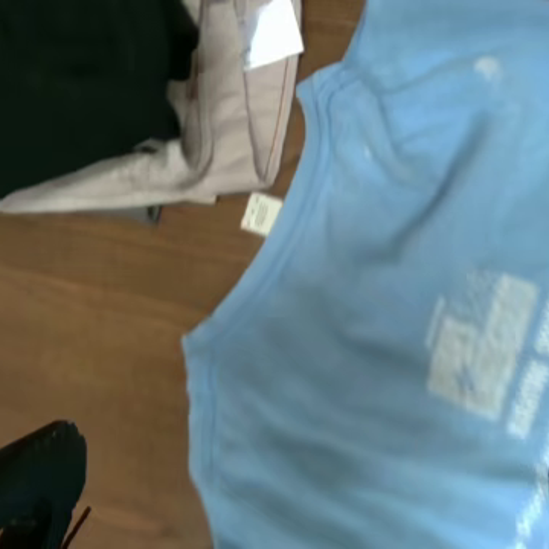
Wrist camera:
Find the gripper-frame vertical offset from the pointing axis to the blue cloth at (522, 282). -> Down by 6.7 centimetres
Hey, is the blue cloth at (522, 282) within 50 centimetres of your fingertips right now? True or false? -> True
